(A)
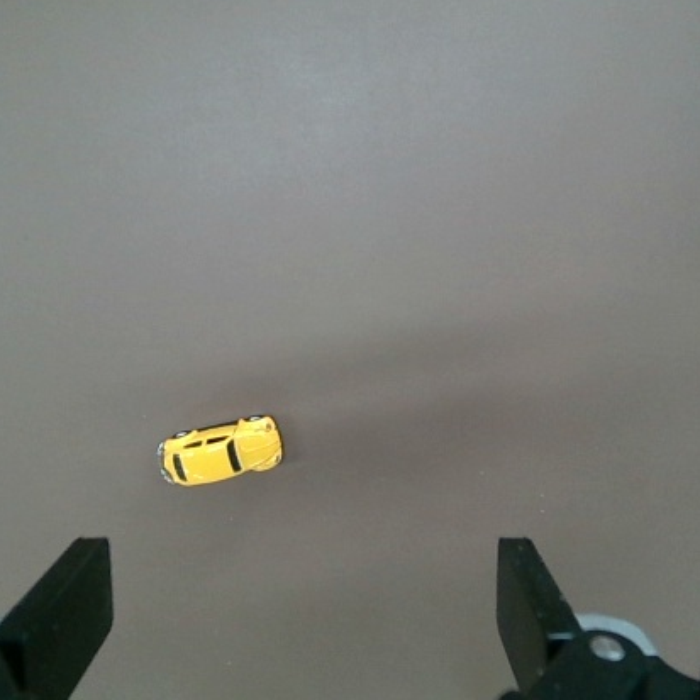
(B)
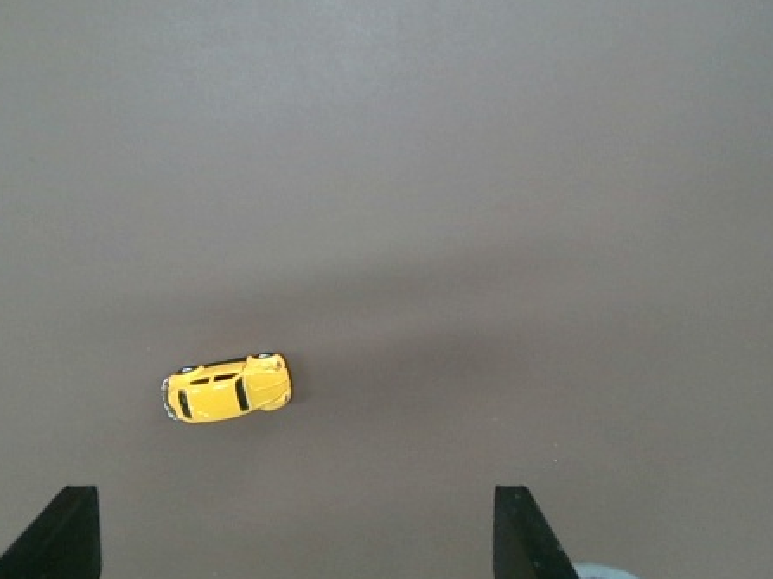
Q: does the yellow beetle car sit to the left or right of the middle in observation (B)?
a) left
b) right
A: a)
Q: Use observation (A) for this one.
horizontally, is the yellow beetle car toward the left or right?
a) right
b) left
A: b)
